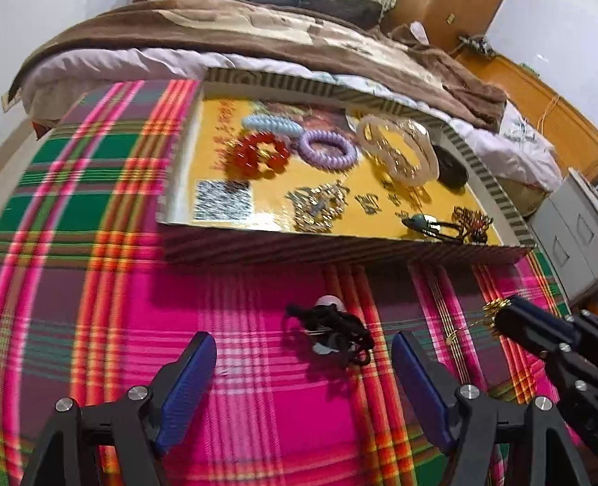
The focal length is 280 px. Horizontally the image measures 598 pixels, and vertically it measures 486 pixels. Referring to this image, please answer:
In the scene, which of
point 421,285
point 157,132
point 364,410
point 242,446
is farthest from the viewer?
point 157,132

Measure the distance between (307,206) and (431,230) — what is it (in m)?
0.10

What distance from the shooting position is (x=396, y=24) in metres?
1.77

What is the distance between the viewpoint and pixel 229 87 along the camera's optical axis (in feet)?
0.90

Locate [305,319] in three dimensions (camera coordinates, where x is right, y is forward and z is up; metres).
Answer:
(0.003, 0.133, -0.037)

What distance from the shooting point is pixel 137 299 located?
129 mm

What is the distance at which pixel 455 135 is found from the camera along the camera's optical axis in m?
0.33

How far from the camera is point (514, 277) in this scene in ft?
0.75

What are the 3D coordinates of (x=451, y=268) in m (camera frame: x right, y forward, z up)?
(0.124, 0.205, -0.020)

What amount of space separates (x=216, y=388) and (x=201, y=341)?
0.03 meters

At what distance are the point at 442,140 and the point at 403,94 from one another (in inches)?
17.11

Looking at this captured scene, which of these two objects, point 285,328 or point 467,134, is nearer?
point 285,328

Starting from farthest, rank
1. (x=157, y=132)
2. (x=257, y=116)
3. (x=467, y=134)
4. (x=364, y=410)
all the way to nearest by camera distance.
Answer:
(x=467, y=134) → (x=257, y=116) → (x=157, y=132) → (x=364, y=410)

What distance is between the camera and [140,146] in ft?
0.66

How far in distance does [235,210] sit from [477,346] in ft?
0.65

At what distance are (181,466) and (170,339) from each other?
0.06 metres

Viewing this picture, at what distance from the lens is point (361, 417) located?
12.1 cm

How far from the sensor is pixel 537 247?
0.29m

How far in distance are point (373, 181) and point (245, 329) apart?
0.553ft

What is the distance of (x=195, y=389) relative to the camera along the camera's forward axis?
88 mm

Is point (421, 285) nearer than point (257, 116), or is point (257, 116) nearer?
point (421, 285)

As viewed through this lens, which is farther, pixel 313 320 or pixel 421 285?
pixel 421 285

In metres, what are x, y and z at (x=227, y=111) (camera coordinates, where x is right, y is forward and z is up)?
(-0.073, 0.257, 0.133)
